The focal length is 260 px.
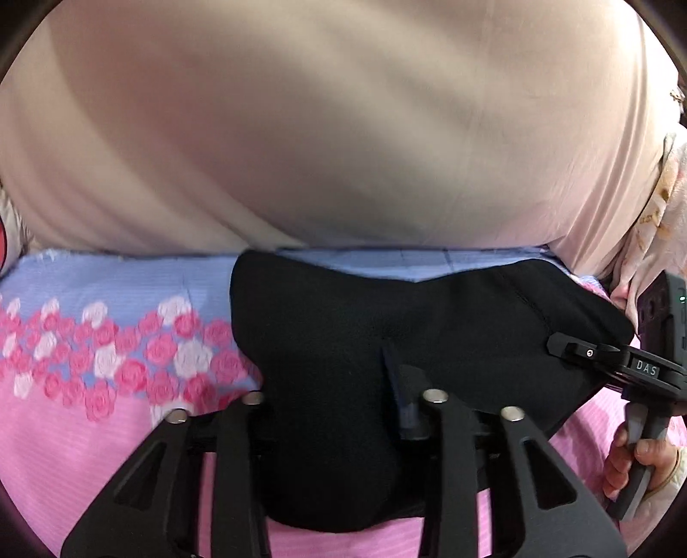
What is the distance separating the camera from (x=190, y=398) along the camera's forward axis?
14.5cm

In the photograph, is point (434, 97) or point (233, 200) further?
point (233, 200)

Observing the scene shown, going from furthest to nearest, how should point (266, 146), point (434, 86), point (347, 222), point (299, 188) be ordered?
point (347, 222)
point (299, 188)
point (266, 146)
point (434, 86)

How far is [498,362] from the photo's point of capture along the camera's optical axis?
0.153 meters

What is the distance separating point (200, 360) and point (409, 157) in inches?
8.72

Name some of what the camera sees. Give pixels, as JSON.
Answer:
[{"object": "folded black pants", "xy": [386, 343]}, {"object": "pink bed sheet", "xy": [86, 450]}]

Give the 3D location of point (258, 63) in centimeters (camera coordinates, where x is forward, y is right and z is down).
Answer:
(11.6, -5.1, -13.4)

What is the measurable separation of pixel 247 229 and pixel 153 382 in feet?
0.557

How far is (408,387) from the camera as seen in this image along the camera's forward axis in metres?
0.089

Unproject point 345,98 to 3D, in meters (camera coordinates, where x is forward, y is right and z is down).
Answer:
(0.142, 0.003, -0.118)

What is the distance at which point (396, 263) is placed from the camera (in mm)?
310

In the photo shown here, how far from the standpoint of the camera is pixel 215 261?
26.6 cm

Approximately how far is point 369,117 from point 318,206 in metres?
0.099

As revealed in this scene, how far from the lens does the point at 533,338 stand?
0.552 feet

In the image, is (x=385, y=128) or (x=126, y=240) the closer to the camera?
(x=385, y=128)

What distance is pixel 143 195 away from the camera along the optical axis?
192 millimetres

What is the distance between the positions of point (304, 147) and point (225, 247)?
14.8 cm

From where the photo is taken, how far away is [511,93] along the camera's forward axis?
0.139 m
